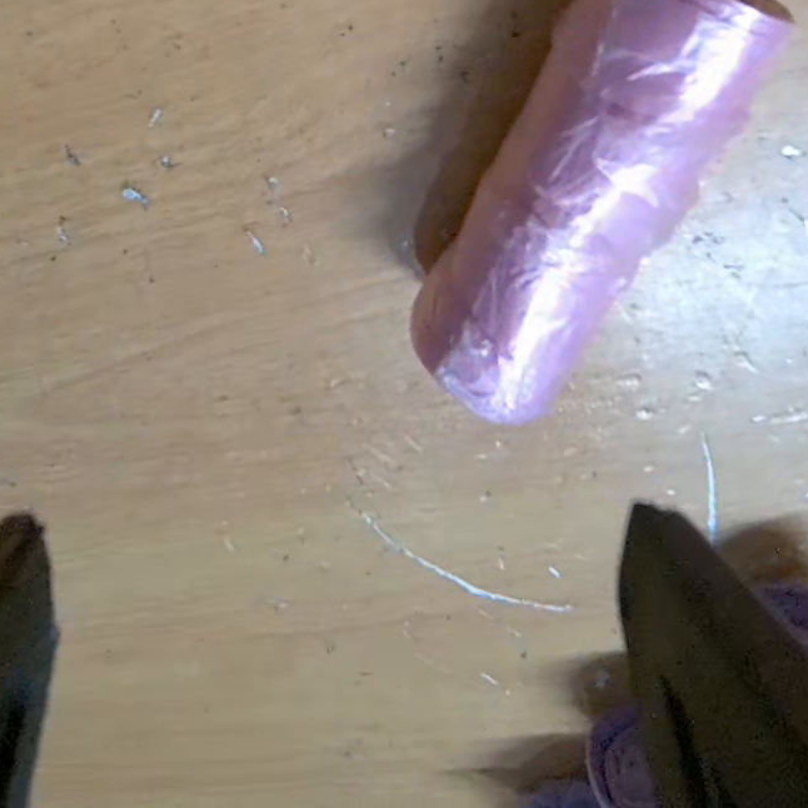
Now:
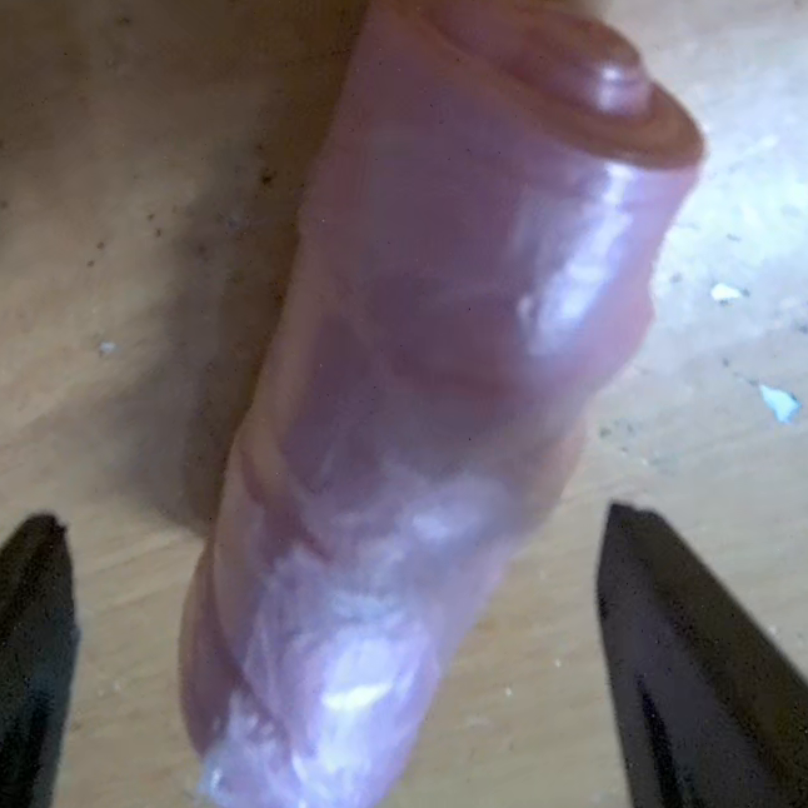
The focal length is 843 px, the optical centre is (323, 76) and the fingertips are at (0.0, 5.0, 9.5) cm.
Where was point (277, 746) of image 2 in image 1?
[489, 352]
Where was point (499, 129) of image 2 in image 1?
out of view
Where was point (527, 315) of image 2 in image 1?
[691, 85]
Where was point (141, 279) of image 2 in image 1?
[422, 88]
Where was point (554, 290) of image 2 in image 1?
[708, 72]
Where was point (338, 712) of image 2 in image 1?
[530, 333]
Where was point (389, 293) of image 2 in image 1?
[612, 69]
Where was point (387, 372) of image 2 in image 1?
[605, 114]
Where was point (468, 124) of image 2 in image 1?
out of view
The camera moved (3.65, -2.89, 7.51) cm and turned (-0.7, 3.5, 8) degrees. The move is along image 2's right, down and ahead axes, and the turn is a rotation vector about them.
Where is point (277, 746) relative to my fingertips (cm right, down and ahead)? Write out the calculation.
Same point in image 1: (489, 352)
Lens distortion: small
With the camera's turn undone = (489, 352) rotated by (0.7, -3.5, -8) degrees = (471, 316)
Shift in y = 316 - 746 = -430 px
Pixels from centre = 316 - 76 = 240 px
Depth = (focal length * move down - pixels from centre * move ahead) / shift = (843 * (-2.89) - 240 * 7.51) / (-430) = (-2436.27 - 1802.4) / (-430) = -4238.67 / (-430) = 9.9 cm
Right of the camera ~ -0.6 cm
Down from the camera ~ 7.3 cm
From the fingertips = (right, down, depth) - fingertips = (-0.6, 7.3, 9.9) - (0.0, 5.0, 9.5) = (-0.6, 2.3, 0.4) cm
Would the fingertips close on that exact spot? no
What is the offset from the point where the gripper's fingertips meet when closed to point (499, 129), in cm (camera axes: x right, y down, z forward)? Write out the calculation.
Same point in image 1: out of view, so can't triangulate
Depth by eye ~ 7.9 cm
Right of the camera = (x - centre x) * depth / focal length = (499 - 323) * 7.9 / 843 = 1.6 cm
Down from the camera = (y - centre y) * depth / focal length = (129 - 76) * 7.9 / 843 = 0.5 cm
From the fingertips = (right, down, depth) - fingertips = (1.6, 0.5, 7.9) - (0.0, 5.0, 9.5) = (1.6, -4.5, -1.6) cm
Would the fingertips close on that exact spot? no
